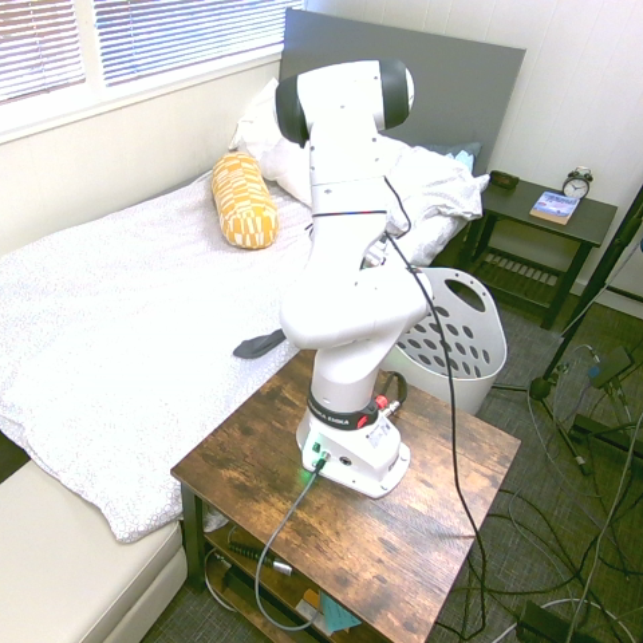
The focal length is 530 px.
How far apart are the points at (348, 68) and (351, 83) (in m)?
0.027
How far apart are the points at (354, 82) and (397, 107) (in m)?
0.074
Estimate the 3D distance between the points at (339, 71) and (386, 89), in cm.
7.5
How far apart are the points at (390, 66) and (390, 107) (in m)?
0.057
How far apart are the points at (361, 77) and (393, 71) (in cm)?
4.6
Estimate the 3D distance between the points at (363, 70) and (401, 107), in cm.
7.8
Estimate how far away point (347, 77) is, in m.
0.782
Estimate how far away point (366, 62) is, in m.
0.790
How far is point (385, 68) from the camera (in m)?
0.771
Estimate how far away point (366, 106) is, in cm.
78.6
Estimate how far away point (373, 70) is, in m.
0.776
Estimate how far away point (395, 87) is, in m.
0.770
